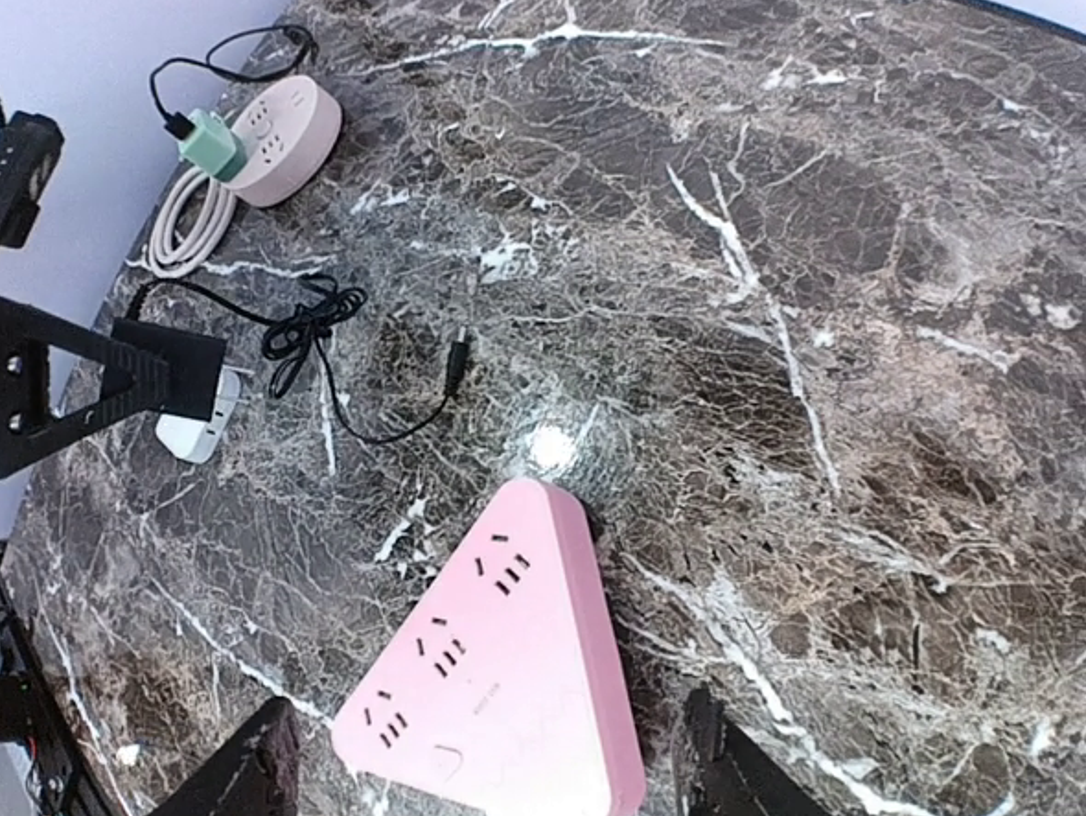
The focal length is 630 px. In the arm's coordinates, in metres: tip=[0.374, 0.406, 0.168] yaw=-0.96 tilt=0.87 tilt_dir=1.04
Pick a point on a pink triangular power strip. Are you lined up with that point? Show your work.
Pink triangular power strip: at (490, 708)
Going straight down, the gripper lands at: (662, 659)
Gap right in the picture ≈ -0.056 m
Gap up in the picture ≈ -0.015 m
Picture right, in the arm's axes = (cos(yaw), sin(yaw)) = (cos(-0.96), sin(-0.96)) = (0.574, -0.819)
Picture up, in the arm's axes = (-sin(yaw), cos(yaw)) = (0.819, 0.574)
Move = gap right · picture right + gap up · picture up = -0.056 · (0.574, -0.819) + (-0.015) · (0.819, 0.574) = (-0.044, 0.037) m
Target = tip + move = (0.374, 0.406) + (-0.044, 0.037) = (0.330, 0.443) m
Distance to move = √((-0.044)² + 0.037²) = 0.057 m
Lined up (within 0.02 m)? 0.057 ≥ 0.02, so no
